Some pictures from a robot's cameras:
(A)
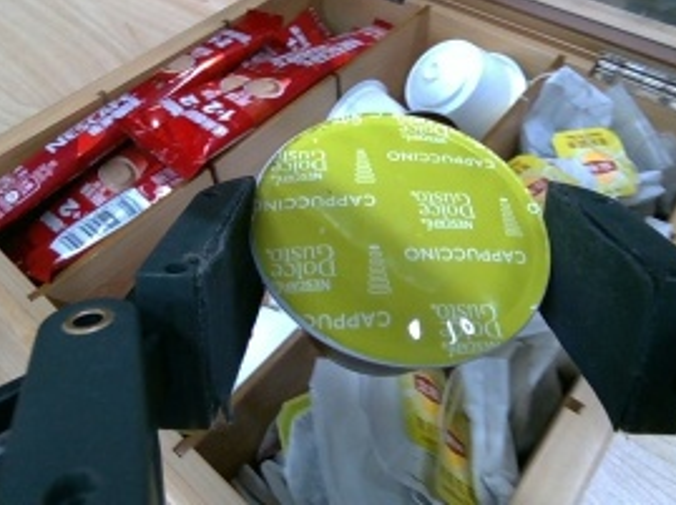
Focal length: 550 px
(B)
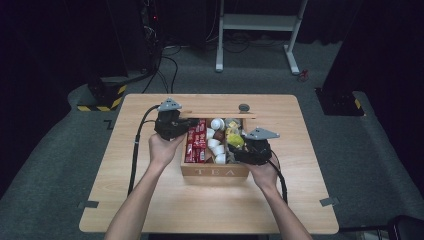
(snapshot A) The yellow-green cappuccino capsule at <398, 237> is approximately 5 cm in width.
